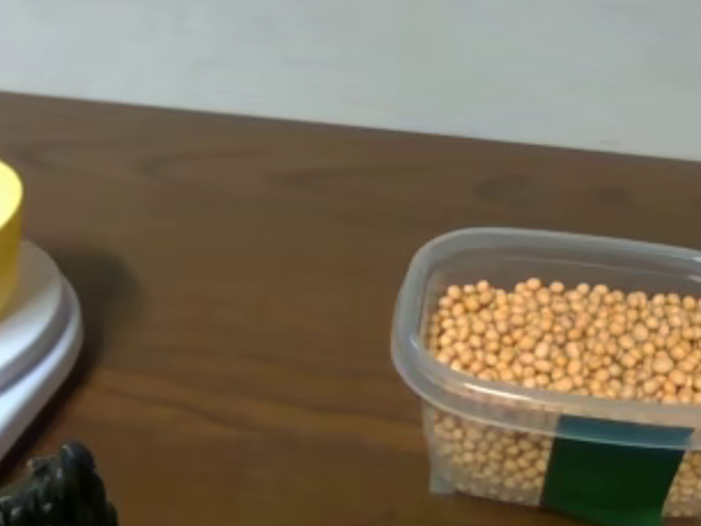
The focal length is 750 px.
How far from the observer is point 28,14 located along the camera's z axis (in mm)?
618

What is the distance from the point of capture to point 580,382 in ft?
0.91

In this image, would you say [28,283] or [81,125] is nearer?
[28,283]

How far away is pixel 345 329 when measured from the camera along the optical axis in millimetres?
396

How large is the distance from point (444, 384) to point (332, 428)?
0.10 metres

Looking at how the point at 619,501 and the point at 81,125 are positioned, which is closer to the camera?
the point at 619,501

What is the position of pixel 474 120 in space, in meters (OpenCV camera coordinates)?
(0.104, -0.118, 0.609)

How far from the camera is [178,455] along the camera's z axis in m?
0.33

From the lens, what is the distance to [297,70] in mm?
610

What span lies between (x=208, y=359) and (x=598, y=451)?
0.655ft

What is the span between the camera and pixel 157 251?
18.22 inches

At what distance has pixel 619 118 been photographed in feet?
1.93

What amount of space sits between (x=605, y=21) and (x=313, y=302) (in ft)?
1.08

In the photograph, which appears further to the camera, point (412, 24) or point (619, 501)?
point (412, 24)

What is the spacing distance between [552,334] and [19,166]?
41.8 centimetres

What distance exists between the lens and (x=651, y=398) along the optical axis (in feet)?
0.88

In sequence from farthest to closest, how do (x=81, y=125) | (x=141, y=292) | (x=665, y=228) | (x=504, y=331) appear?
(x=81, y=125), (x=665, y=228), (x=141, y=292), (x=504, y=331)

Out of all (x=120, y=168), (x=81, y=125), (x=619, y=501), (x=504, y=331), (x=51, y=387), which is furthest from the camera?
(x=81, y=125)

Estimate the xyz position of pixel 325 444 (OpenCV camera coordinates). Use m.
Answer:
(-0.009, 0.078, 0.329)

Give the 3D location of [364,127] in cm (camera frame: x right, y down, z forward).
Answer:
(1.4, -11.3, 62.7)

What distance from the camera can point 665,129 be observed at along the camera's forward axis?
1.928 ft

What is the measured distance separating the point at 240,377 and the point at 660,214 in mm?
325

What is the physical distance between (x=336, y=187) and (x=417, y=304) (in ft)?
0.82
